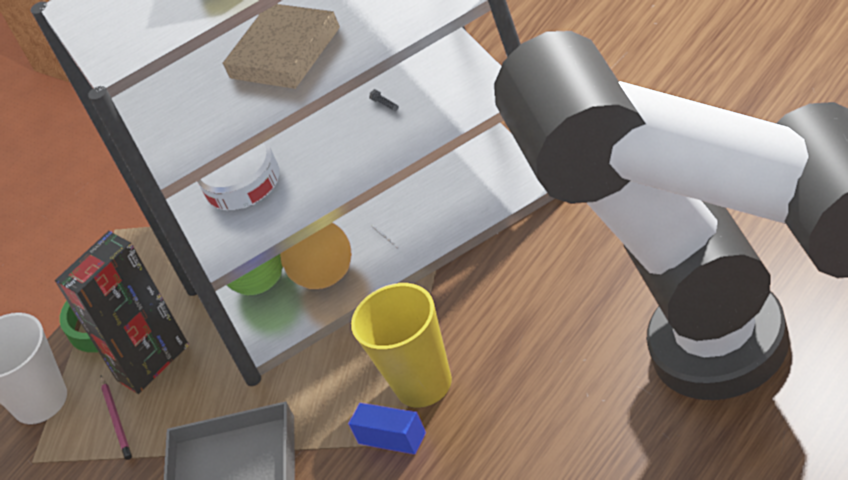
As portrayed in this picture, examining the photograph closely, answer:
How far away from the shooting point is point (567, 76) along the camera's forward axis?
1.72 meters

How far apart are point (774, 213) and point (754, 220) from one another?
39.6 centimetres

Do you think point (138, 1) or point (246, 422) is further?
point (246, 422)

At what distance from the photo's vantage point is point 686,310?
1873 millimetres

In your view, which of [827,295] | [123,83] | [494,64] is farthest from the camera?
[494,64]

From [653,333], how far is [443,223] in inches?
12.75

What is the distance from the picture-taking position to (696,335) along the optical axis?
1899 millimetres

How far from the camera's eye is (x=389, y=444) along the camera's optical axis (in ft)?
6.66

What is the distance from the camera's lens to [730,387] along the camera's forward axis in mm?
1945

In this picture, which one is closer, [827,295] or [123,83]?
[123,83]

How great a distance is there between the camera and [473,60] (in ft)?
7.16

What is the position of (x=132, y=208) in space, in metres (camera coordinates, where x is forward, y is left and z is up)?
(3.839, 0.555, 0.060)

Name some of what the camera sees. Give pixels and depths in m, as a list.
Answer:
- bolt [382,99]: 2.166 m
- cup [28,370]: 2.148 m

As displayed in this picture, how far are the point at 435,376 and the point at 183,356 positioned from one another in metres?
0.33

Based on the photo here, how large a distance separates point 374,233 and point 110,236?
0.982 feet

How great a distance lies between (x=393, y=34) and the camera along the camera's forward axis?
2028mm

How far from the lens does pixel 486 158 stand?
2275mm

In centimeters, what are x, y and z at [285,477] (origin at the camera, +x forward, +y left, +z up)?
(201.9, 13.9, -23.8)
